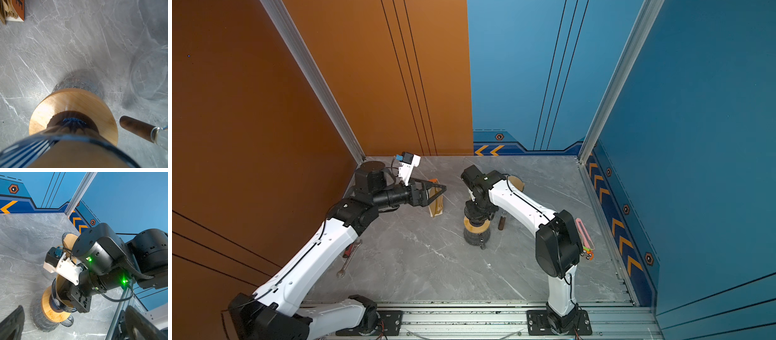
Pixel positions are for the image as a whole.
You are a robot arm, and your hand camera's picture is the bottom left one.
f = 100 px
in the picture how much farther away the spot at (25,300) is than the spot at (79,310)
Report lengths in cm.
11.4 centimeters
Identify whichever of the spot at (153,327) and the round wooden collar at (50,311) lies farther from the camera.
the round wooden collar at (50,311)
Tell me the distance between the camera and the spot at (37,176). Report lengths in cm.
47.2 centimeters
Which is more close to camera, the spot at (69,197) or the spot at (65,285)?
the spot at (65,285)
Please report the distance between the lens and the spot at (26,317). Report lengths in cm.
32.6 centimeters
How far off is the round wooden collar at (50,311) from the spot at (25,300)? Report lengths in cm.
13.1 centimeters
